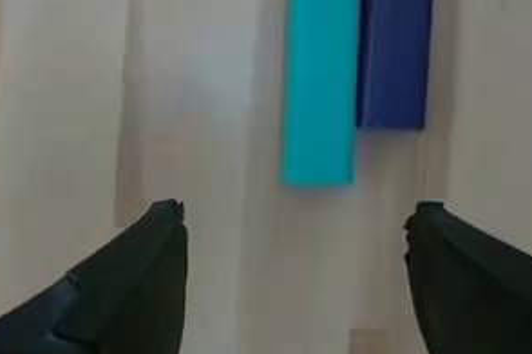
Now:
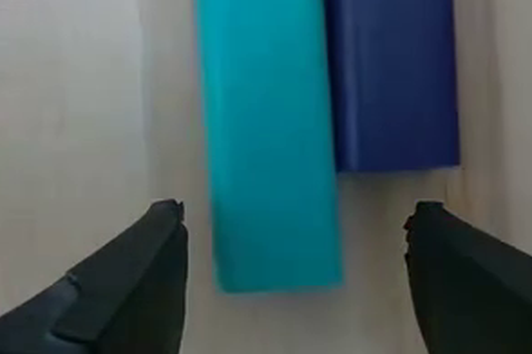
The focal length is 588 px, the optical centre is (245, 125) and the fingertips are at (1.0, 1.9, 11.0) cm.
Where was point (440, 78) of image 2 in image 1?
[418, 81]
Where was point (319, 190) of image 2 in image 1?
[346, 133]
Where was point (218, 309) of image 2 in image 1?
[278, 193]
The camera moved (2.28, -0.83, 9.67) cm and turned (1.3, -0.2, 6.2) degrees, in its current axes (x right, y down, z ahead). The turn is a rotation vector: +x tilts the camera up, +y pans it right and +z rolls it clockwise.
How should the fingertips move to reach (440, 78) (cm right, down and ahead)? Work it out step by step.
In image 1: (418, 81)
Lens distortion: small
Without the rotation = (418, 81) rotated by (-1.3, 0.2, -6.2) degrees = (415, 76)
Shift in x = 415 - 440 = -25 px
Pixels from centre = 415 - 245 = 170 px
Depth = (focal length · move right - pixels from centre · move ahead) / shift = (588 · 2.28 - 170 · 9.67) / (-25) = (1340.64 - 1643.9) / (-25) = -303.26 / (-25) = 12.1 cm
Right of the camera = (x - centre x) · depth / focal length = (440 - 245) · 12.1 / 588 = 4.0 cm
Down from the camera = (y - centre y) · depth / focal length = (78 - 125) · 12.1 / 588 = -1.0 cm
From the fingertips = (right, down, depth) - fingertips = (4.0, -1.0, 12.1) - (1.0, 1.9, 11.0) = (3.0, -2.9, 1.1) cm
Between the fingers? no
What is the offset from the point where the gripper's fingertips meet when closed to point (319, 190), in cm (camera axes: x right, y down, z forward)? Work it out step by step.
In image 1: (346, 133)
Lens distortion: small
Without the rotation = (346, 133) rotated by (-1.3, 0.2, -6.2) degrees = (349, 135)
Shift in y = 135 - 190 = -55 px
Pixels from centre = 135 - 125 = 10 px
Depth = (focal length · move down - pixels from centre · move ahead) / shift = (588 · (-0.83) - 10 · 9.67) / (-55) = (-488.04 - 96.7) / (-55) = -584.74 / (-55) = 10.6 cm
Right of the camera = (x - centre x) · depth / focal length = (319 - 245) · 10.6 / 588 = 1.3 cm
Down from the camera = (y - centre y) · depth / focal length = (190 - 125) · 10.6 / 588 = 1.2 cm
From the fingertips = (right, down, depth) - fingertips = (1.3, 1.2, 10.6) - (1.0, 1.9, 11.0) = (0.3, -0.7, -0.4) cm
Between the fingers? yes
